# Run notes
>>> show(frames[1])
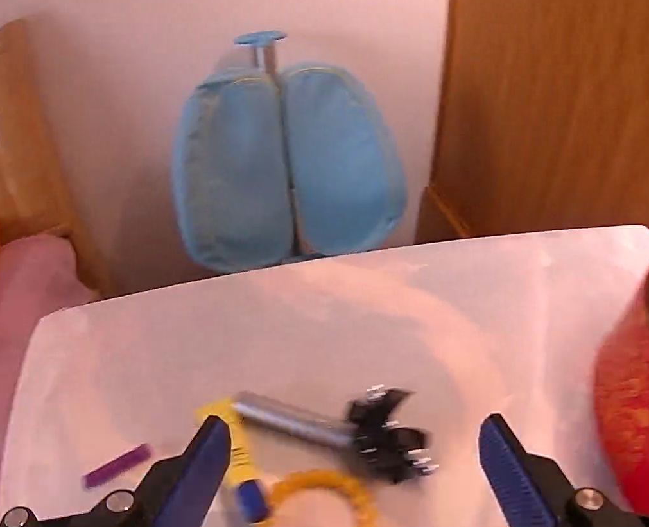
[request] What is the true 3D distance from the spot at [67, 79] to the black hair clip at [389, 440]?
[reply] 106.0 centimeters.
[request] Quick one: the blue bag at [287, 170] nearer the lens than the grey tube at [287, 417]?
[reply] Nope.
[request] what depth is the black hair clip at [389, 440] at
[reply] 21.4 centimeters.
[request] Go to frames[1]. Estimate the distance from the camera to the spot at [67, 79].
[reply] 76.3 centimeters.
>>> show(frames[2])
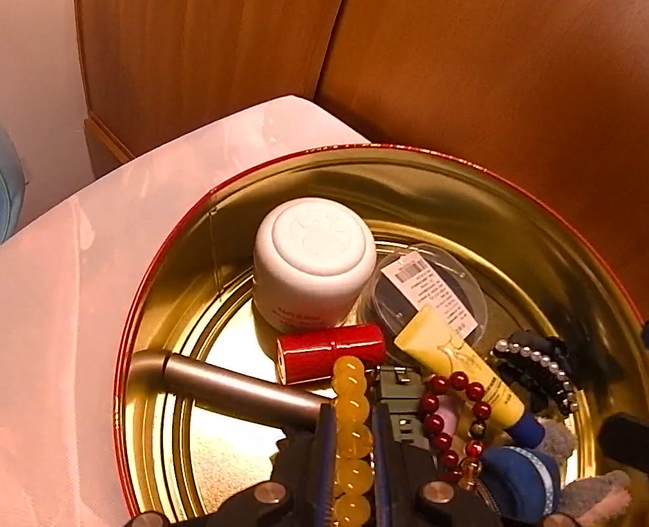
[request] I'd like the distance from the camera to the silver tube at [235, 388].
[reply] 17.8 centimeters.
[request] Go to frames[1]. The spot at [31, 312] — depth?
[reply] 68.2 centimeters.
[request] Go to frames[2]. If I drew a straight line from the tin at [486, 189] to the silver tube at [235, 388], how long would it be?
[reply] 17.8 centimeters.
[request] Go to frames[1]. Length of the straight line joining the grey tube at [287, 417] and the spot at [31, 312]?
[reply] 75.9 centimeters.
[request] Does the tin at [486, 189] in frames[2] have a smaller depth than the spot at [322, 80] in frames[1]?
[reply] Yep.
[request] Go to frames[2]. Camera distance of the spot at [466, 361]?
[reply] 18.4 centimeters.
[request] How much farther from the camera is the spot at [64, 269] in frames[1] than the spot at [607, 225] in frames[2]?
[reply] 58.2 centimeters.
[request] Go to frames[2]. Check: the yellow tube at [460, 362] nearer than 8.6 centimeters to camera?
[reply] Nope.
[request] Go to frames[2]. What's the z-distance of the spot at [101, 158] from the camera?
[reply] 90.1 centimeters.
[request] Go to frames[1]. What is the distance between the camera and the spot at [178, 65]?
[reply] 83.8 centimeters.
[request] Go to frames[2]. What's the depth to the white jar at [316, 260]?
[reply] 17.7 centimeters.
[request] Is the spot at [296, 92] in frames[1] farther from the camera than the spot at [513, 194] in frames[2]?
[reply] Yep.
